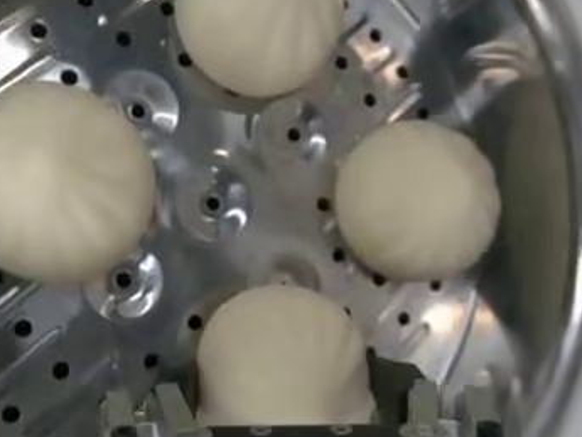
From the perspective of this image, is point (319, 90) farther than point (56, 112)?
Yes

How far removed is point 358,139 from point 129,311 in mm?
133

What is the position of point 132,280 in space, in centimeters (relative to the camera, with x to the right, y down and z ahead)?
(-6.7, 2.7, 23.2)

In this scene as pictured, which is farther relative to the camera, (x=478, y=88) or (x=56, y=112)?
(x=478, y=88)

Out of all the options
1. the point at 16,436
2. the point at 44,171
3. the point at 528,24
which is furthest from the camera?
the point at 528,24

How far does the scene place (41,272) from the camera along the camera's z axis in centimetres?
19.6

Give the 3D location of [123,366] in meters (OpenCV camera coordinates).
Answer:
(-0.070, 0.062, 0.226)

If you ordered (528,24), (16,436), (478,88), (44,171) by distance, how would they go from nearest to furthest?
(44,171) < (16,436) < (528,24) < (478,88)

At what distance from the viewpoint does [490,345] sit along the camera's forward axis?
10.35 inches

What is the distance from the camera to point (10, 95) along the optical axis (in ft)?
0.64

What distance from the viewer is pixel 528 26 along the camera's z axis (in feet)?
0.77

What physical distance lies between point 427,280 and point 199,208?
10.6cm

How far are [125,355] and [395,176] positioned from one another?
0.442 feet

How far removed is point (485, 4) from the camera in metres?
0.25

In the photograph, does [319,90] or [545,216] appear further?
[319,90]

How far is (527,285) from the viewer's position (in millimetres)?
243

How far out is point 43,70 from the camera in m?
0.23

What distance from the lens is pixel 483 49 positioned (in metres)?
0.26

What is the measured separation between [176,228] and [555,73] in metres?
0.17

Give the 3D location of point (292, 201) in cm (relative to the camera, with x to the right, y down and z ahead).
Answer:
(0.0, -0.7, 25.8)

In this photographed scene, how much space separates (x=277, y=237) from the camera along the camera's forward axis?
0.25m

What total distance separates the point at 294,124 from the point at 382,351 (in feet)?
0.37

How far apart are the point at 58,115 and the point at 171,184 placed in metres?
0.06
